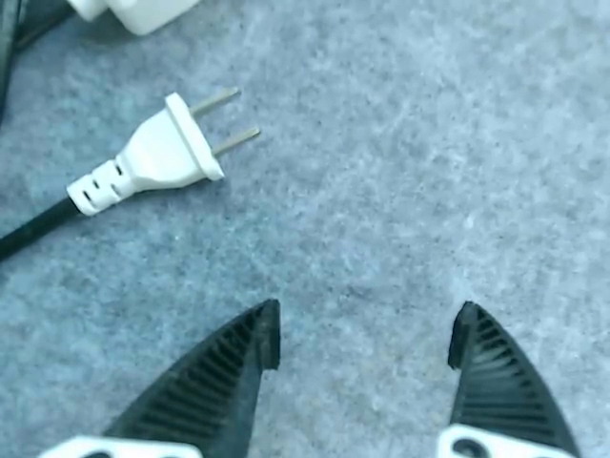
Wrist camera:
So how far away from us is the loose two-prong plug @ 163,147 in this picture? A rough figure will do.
11 cm
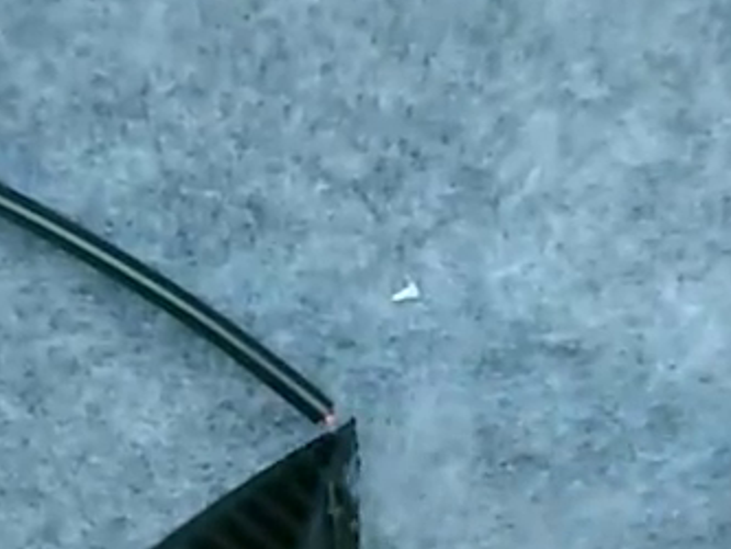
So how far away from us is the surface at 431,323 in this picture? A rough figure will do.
12 cm
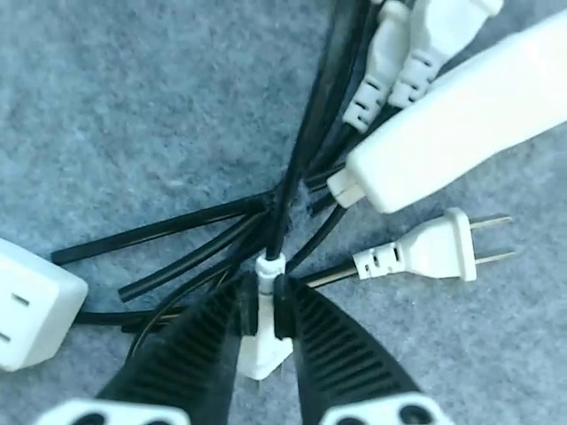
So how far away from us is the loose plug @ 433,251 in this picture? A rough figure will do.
13 cm
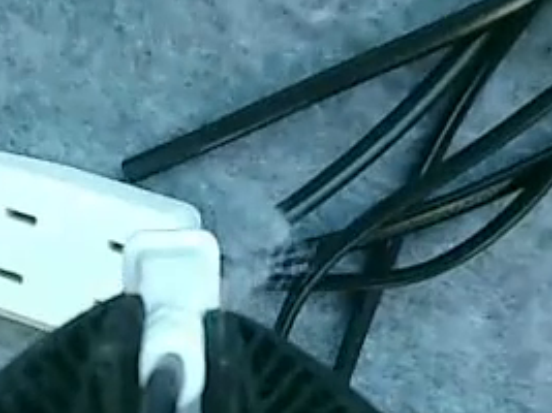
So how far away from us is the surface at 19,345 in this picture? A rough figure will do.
21 cm
